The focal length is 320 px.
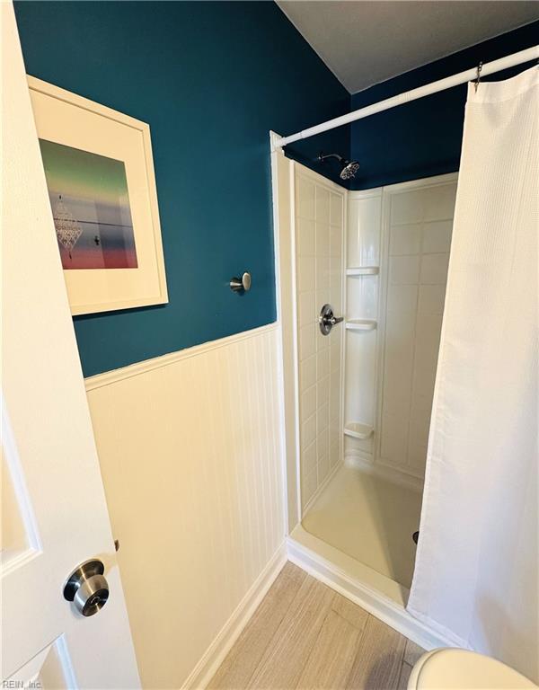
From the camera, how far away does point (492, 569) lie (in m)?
1.04

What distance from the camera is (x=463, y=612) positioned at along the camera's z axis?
115 centimetres

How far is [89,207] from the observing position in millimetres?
704

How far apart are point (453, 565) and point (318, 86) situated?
212 centimetres

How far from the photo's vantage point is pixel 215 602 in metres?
1.21

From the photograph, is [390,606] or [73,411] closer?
[73,411]

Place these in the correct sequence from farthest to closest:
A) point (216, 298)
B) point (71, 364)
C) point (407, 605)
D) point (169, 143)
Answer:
1. point (407, 605)
2. point (216, 298)
3. point (169, 143)
4. point (71, 364)

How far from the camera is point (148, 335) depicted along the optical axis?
862mm

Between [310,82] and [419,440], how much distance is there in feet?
6.75

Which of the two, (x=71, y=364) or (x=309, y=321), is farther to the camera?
(x=309, y=321)

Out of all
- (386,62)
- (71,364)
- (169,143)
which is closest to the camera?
(71,364)

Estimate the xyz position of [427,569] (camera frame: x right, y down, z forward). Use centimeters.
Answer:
(60, 85, 120)

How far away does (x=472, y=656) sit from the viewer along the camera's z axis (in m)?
0.86

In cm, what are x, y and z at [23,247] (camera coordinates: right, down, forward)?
(-32, -13, 41)

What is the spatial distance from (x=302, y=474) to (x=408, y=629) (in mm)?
744

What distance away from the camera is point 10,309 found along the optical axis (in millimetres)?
407

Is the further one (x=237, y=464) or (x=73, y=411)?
(x=237, y=464)

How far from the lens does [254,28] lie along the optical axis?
112 centimetres

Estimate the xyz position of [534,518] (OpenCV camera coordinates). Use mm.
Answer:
(744, 487, 885)

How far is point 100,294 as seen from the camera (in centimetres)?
74

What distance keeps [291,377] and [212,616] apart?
0.98m

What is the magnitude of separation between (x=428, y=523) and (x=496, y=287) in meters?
0.86

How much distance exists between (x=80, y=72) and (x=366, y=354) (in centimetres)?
190
